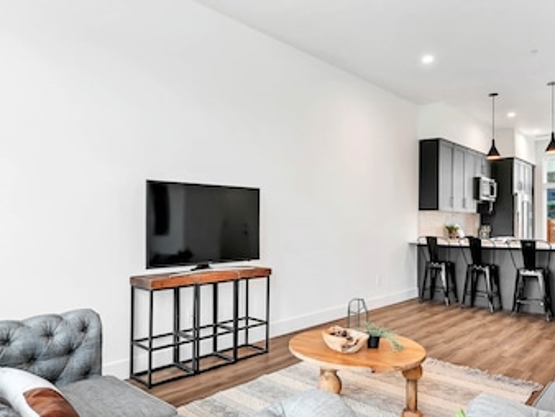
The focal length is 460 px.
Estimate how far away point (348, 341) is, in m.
2.963
